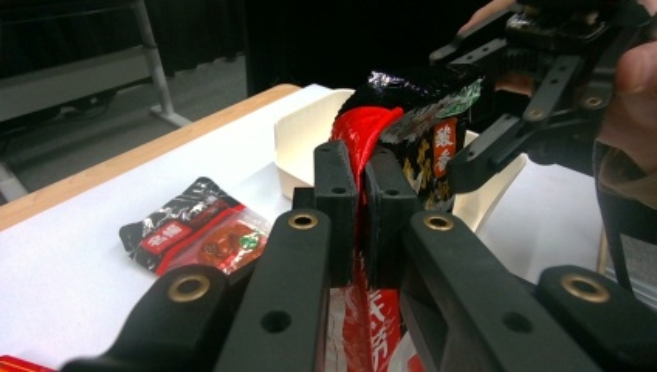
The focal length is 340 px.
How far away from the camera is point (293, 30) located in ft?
4.687

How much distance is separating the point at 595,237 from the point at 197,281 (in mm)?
453

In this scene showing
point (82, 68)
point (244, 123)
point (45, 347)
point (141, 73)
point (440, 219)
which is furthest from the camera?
point (141, 73)

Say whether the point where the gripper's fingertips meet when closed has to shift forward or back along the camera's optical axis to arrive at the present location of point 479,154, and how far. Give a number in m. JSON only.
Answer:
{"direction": "forward", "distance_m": 0.044}

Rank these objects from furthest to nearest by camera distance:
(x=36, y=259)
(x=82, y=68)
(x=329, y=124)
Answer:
(x=82, y=68) → (x=329, y=124) → (x=36, y=259)

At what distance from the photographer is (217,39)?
2.426m

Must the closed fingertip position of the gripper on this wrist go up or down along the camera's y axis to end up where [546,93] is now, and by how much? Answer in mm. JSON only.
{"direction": "up", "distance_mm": 39}

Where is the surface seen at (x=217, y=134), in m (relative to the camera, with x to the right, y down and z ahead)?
(-0.169, -0.080, 0.513)

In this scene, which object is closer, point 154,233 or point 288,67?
point 154,233

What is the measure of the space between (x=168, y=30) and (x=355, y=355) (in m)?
2.486

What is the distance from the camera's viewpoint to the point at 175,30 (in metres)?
2.159

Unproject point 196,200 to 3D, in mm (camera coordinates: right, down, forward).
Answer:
(-147, 16, 372)

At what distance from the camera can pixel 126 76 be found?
163.0cm

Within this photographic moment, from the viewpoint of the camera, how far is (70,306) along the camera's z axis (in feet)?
0.929

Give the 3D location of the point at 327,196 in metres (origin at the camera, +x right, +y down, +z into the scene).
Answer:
(0.000, 0.002, 0.080)

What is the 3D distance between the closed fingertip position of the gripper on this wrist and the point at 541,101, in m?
0.112

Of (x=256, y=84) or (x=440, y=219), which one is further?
(x=256, y=84)

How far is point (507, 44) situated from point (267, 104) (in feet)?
1.614

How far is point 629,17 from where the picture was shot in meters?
0.163

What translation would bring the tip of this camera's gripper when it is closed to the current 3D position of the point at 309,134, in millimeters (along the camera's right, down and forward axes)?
(-28, -59, 303)

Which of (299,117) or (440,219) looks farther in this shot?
(299,117)

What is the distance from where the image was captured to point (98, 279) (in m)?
0.305

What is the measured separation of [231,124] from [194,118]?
1.452 m

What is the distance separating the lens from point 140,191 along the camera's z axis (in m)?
0.402

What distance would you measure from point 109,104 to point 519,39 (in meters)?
2.276

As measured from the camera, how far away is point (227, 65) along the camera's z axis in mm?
2507

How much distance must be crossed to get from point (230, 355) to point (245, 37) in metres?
1.582
